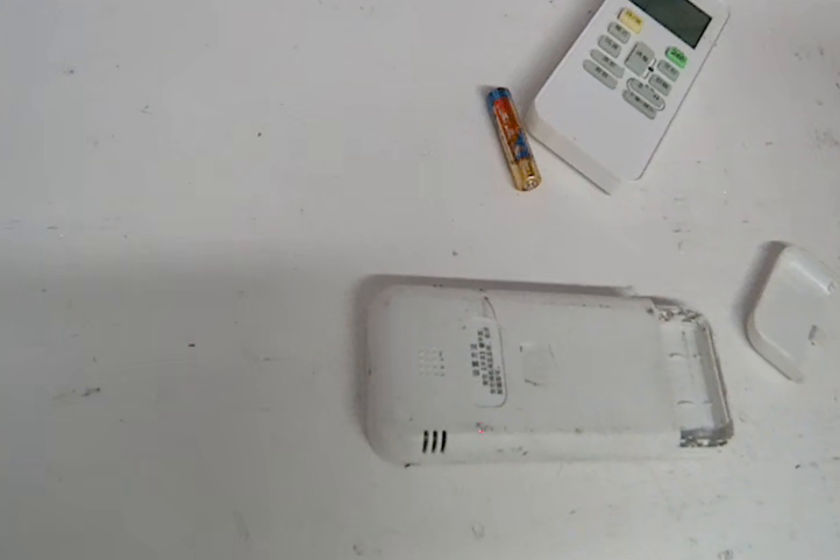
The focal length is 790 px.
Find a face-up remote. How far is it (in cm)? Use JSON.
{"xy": [634, 61], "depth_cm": 34.6}
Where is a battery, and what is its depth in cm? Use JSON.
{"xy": [512, 139], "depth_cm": 31.6}
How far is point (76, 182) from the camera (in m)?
0.26
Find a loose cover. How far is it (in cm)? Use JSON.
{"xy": [788, 307], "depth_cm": 33.0}
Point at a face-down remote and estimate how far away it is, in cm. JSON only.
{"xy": [538, 369], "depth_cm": 26.3}
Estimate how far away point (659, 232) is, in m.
0.33
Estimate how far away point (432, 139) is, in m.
0.31
